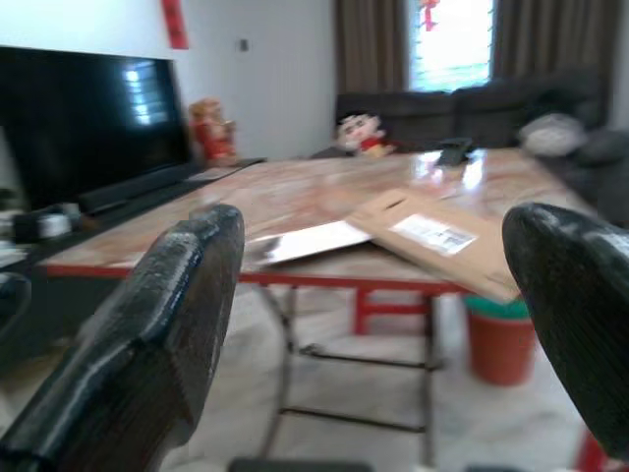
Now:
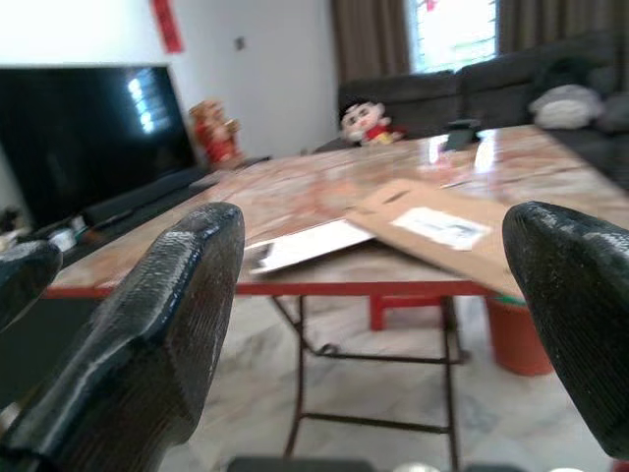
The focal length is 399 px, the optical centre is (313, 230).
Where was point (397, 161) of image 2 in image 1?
[392, 173]
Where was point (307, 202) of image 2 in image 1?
[306, 203]
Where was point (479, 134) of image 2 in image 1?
[468, 153]
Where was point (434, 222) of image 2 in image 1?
[428, 229]
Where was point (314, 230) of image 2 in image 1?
[318, 229]
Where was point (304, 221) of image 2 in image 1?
[305, 221]
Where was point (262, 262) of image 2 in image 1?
[269, 254]
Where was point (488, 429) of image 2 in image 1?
[461, 433]
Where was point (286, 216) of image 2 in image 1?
[286, 215]
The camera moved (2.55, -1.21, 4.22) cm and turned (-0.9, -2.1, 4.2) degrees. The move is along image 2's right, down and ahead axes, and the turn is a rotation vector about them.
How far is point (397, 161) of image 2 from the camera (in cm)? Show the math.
Same point in image 1: (392, 173)
Lens distortion: small
With the camera's turn undone = (392, 173) rotated by (0.9, 2.1, -4.2) degrees = (403, 160)
Disparity in x = 403 − 397 = 6 px, too small to triangulate
Depth ≈ 94.3 cm
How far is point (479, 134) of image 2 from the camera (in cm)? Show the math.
Same point in image 1: (468, 153)
Lens distortion: small
With the camera's turn undone = (468, 153) rotated by (0.9, 2.1, -4.2) degrees = (479, 133)
Disparity in y = 133 − 134 = -1 px, too small to triangulate
Depth ≈ 96.4 cm
